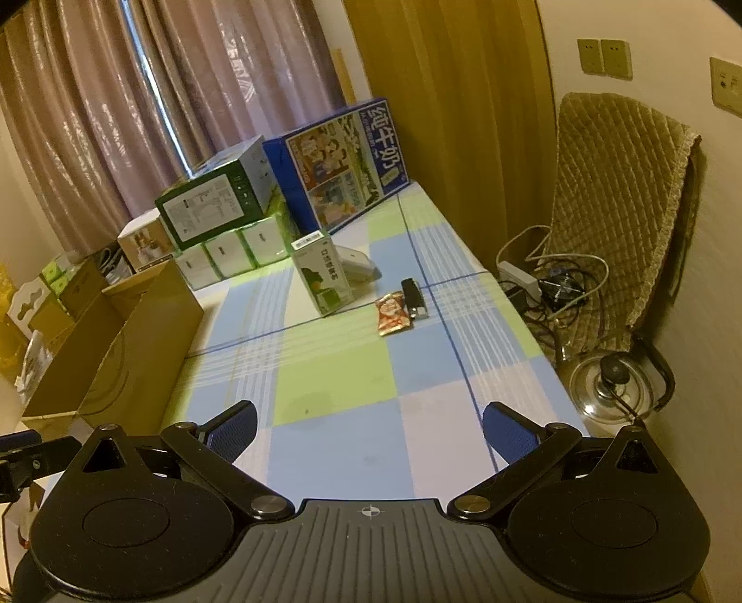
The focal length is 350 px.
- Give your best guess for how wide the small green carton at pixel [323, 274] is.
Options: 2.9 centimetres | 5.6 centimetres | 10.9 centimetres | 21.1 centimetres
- 5.6 centimetres
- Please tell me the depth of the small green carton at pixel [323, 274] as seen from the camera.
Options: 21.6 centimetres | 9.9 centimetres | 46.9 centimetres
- 46.9 centimetres
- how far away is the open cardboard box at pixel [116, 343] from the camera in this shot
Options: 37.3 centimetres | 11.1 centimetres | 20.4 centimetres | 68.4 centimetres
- 37.3 centimetres
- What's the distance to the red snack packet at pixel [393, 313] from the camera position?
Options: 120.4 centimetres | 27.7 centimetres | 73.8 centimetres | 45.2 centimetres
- 45.2 centimetres
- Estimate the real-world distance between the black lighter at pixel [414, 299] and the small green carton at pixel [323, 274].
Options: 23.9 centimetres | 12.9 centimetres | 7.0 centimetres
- 12.9 centimetres
